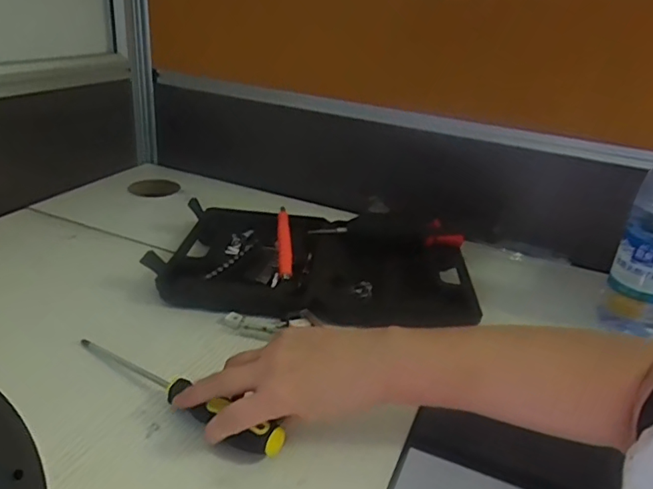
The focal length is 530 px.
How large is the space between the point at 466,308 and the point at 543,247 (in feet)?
0.716

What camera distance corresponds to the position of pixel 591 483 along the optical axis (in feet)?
1.738

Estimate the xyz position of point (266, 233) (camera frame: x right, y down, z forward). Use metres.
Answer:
(-0.080, -0.015, 0.707)

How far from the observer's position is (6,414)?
0.237 metres

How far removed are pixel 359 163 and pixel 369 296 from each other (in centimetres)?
28.4

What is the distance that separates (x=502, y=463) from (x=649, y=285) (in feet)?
0.780

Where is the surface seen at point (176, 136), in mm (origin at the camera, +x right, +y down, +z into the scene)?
(-258, -187, 917)

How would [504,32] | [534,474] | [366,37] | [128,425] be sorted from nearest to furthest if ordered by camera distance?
[128,425]
[504,32]
[534,474]
[366,37]

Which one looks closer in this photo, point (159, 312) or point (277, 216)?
point (159, 312)

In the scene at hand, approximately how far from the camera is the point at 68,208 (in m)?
0.765

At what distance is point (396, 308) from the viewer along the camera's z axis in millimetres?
585

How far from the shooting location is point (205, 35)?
89.4 cm

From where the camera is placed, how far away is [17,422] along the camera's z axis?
0.786 ft

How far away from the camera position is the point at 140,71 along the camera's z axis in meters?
0.891

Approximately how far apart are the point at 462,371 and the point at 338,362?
0.096 meters

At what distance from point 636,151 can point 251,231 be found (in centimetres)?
48.4

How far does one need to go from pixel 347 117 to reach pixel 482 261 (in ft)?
0.910

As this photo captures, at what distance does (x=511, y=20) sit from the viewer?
17.83 inches

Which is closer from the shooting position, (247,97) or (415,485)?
(415,485)

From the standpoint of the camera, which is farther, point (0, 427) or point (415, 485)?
point (415, 485)

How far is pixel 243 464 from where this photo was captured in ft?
1.260

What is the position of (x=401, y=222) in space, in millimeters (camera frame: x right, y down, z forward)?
(96, -29, 684)

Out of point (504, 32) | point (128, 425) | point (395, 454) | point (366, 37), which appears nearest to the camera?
point (395, 454)
